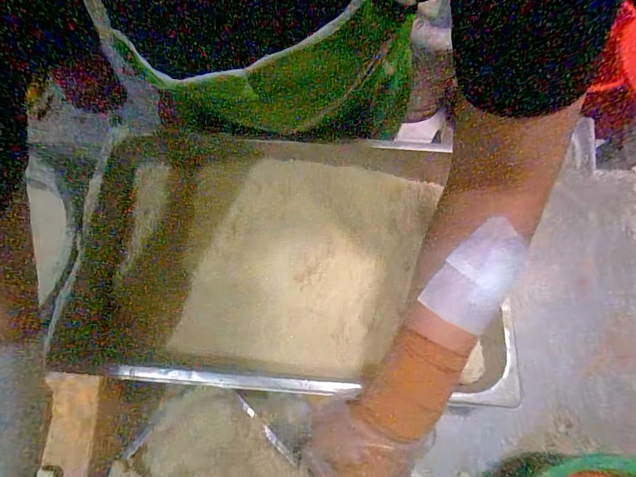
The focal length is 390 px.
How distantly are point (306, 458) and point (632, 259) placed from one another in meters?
0.592

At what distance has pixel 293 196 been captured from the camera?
564 millimetres

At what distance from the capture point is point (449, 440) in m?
0.523

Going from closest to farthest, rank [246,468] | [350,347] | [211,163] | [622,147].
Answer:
[246,468]
[350,347]
[211,163]
[622,147]

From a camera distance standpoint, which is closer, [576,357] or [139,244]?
[139,244]

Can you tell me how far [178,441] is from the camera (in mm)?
433

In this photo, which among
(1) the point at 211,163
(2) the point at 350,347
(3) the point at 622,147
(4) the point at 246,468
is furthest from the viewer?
(3) the point at 622,147

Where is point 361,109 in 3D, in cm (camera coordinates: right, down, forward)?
(5.1, -15.7, 47.8)

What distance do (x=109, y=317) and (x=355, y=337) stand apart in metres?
0.320

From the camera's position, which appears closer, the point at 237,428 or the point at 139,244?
the point at 237,428

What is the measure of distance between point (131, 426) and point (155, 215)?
277mm

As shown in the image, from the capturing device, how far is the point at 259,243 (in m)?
0.561

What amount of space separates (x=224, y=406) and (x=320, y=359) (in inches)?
5.08

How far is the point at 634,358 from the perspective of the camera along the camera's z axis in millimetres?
590

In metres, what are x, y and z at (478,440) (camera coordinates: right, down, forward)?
(0.206, 0.263, 0.523)

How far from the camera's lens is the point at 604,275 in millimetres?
645

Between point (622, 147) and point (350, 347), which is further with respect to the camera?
point (622, 147)

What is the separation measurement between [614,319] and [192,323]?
0.623 m

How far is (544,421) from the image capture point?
53.9 centimetres

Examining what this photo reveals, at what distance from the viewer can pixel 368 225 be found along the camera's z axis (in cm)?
57.8

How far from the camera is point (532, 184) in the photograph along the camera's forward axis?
324 millimetres

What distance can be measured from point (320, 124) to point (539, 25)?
26.3 cm

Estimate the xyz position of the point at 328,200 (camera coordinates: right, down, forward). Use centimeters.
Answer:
(1.3, -5.5, 56.9)
